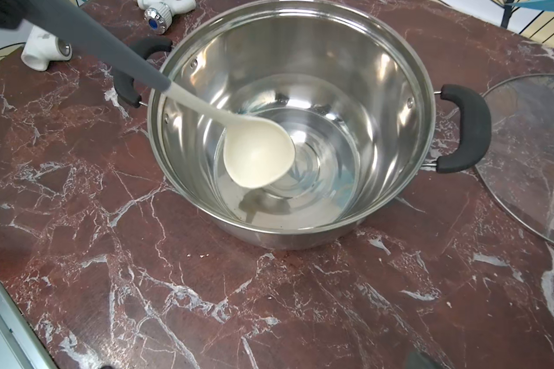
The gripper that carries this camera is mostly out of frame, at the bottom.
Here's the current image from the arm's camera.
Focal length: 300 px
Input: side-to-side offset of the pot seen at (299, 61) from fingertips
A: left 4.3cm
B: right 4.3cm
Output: B: right 4.3cm
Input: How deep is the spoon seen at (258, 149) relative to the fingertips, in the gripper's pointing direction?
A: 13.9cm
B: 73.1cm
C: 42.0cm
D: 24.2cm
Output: D: 24.2cm
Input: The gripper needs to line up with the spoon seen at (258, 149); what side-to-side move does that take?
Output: left 0.6cm
